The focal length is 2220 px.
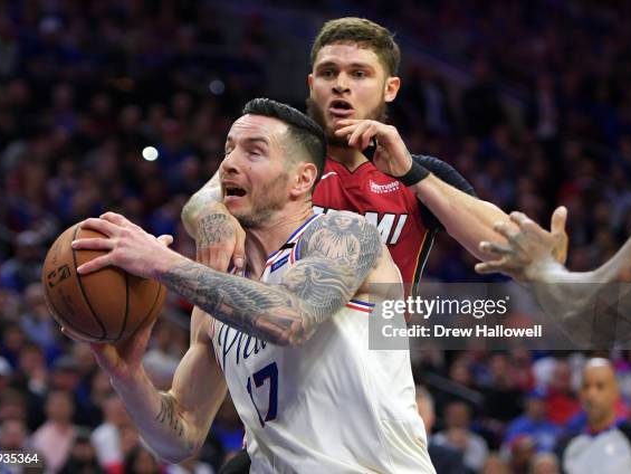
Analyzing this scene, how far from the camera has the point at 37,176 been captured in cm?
2271

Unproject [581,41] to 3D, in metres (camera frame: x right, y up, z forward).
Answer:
(4.32, 3.17, 36.17)

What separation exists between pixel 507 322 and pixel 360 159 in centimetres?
370

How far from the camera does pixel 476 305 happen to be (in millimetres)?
11073

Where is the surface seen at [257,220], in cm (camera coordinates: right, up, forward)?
(-22, 6, 831)

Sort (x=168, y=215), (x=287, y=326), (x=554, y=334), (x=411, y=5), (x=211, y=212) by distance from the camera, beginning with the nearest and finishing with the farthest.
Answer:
1. (x=287, y=326)
2. (x=211, y=212)
3. (x=554, y=334)
4. (x=168, y=215)
5. (x=411, y=5)

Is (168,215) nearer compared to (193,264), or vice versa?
(193,264)

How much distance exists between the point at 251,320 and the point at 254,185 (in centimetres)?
124

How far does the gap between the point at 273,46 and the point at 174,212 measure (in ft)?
31.2

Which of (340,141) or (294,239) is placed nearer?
(294,239)

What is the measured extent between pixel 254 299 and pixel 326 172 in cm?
248

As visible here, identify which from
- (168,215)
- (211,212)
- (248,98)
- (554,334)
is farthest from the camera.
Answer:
(248,98)

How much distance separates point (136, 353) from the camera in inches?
328

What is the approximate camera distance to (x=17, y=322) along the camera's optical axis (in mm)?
19115

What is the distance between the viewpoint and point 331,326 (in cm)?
776

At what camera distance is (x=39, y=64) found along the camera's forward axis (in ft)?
87.6

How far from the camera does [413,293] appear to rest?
9.72 metres

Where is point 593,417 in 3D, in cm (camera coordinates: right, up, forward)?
(184, -119, 1473)

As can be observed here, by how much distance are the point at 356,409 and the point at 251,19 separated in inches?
955

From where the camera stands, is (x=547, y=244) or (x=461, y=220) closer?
(x=547, y=244)

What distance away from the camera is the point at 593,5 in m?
38.7

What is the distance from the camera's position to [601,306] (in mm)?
7672

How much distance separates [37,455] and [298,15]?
1883 cm
